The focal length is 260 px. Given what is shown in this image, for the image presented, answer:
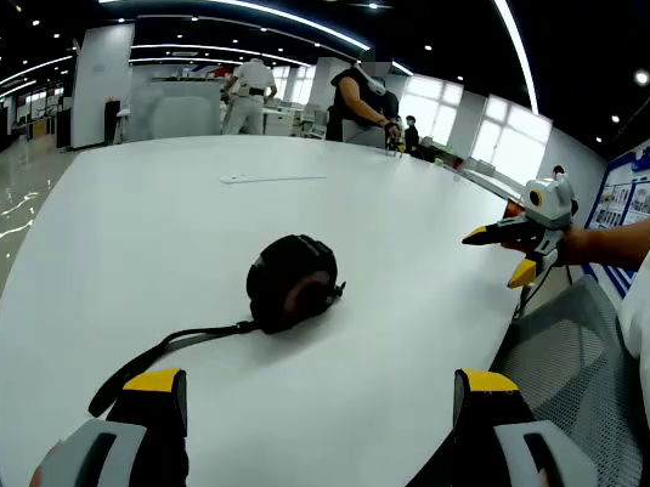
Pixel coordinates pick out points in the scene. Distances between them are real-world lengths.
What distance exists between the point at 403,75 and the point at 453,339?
7163 mm

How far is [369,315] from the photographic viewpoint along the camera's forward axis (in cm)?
28.9

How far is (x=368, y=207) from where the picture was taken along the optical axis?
60.2cm

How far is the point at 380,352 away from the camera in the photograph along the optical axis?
0.797ft

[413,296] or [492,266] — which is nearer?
[413,296]

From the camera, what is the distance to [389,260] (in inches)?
16.01

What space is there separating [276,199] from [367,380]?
397 mm

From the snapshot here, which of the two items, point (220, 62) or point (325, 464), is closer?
point (325, 464)

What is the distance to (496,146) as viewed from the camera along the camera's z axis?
4419mm

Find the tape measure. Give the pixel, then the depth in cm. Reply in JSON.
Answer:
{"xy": [294, 281], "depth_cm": 20.6}

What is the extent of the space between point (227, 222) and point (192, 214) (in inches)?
2.78

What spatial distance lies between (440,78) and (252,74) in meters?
5.014

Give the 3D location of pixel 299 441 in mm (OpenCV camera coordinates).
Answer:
(-20, 148, 150)

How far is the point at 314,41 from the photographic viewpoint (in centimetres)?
431.0

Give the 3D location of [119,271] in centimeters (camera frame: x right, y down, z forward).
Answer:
(-25.5, 3.1, 24.3)

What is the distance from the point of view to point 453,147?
5.104 m

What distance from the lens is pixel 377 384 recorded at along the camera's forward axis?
20.9 centimetres

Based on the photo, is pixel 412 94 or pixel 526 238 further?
pixel 412 94

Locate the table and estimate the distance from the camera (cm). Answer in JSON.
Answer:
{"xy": [410, 239], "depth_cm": 49.4}
